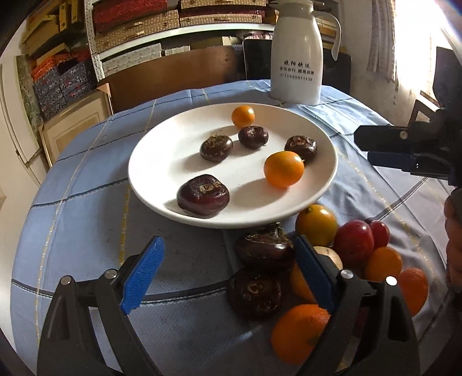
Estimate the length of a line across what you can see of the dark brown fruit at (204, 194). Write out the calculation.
True size ≈ 4.4 cm
Edges: (181, 186), (228, 203)
Size in the image = √((228 − 181)² + (203 − 186)²) = 50 px
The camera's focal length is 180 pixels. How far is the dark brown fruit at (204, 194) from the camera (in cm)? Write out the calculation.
Distance from the camera = focal length × true size ÷ size in the image = 180 × 4.4 ÷ 50 = 15.8 cm
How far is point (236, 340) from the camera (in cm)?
9.3
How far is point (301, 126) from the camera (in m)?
0.241
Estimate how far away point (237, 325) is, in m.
0.101
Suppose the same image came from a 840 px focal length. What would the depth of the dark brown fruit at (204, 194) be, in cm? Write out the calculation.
Distance from the camera = focal length × true size ÷ size in the image = 840 × 4.4 ÷ 50 = 73.9 cm
